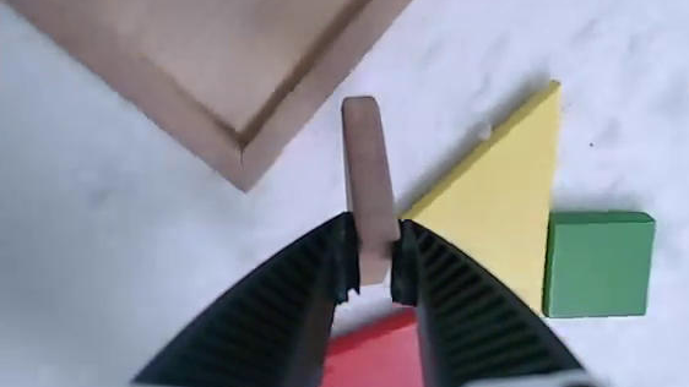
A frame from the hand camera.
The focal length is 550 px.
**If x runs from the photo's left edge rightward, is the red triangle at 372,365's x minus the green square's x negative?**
Yes

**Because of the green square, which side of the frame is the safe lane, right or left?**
Left

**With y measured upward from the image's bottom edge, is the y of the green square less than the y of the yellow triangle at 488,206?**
Yes

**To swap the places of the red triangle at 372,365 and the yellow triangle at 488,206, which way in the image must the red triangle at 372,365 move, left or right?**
Right

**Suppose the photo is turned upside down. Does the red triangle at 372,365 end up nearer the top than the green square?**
Yes

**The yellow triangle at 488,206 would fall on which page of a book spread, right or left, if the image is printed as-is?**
Right

